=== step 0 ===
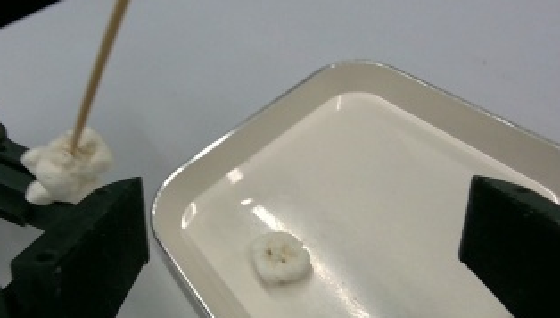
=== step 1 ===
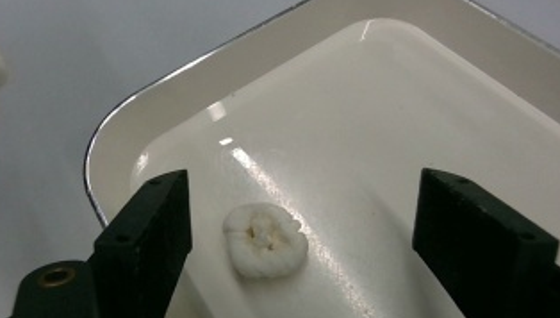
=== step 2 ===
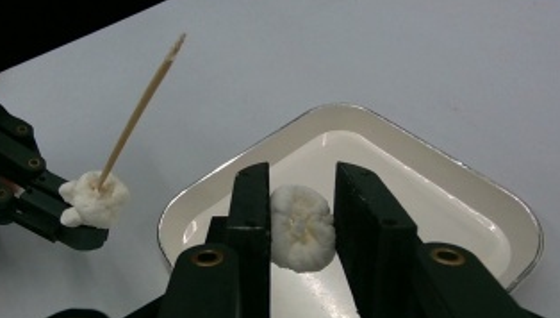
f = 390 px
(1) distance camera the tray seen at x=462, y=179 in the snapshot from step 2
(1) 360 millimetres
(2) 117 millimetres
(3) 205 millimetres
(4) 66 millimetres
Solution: 3
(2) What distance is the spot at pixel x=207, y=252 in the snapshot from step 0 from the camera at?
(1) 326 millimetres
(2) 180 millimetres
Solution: 2
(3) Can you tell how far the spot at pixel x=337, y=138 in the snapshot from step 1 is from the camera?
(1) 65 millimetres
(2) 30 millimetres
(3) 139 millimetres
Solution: 3
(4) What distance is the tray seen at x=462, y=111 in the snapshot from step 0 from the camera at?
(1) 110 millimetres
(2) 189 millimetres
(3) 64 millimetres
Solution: 2
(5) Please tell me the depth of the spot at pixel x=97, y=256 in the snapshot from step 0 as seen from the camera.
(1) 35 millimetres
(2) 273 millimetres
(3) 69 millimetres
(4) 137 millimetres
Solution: 3
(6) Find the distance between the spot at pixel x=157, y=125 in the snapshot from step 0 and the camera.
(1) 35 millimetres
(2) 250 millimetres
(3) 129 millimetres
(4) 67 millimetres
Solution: 2
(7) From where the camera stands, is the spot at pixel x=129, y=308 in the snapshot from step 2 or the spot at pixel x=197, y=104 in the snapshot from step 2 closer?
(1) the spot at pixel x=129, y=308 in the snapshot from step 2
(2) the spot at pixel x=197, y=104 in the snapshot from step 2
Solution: 1
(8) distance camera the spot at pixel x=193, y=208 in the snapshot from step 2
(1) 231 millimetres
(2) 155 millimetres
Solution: 1
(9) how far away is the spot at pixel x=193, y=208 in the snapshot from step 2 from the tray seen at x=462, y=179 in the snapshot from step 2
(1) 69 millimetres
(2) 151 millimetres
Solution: 2
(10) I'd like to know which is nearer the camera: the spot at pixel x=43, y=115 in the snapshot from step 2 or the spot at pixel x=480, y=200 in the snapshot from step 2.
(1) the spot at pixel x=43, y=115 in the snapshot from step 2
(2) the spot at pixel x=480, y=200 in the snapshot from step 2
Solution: 2
